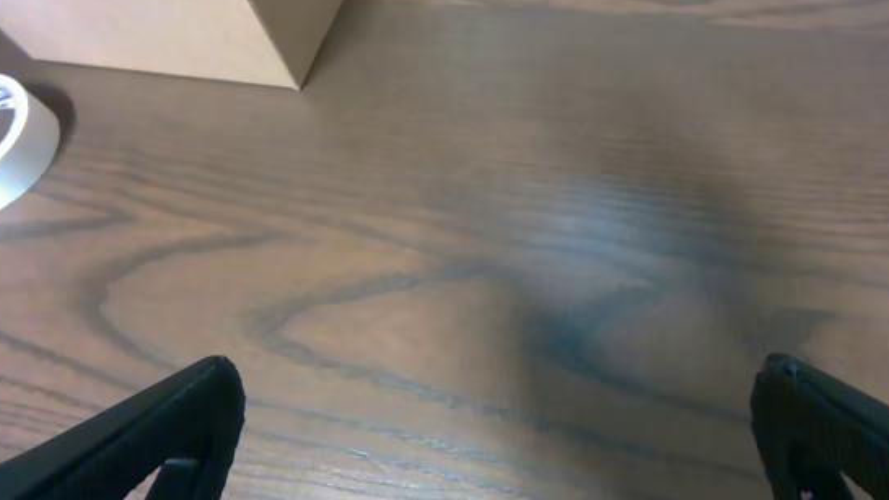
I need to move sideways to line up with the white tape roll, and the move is 26.2 cm to the left.
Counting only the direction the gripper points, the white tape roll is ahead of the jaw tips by 19.8 cm.
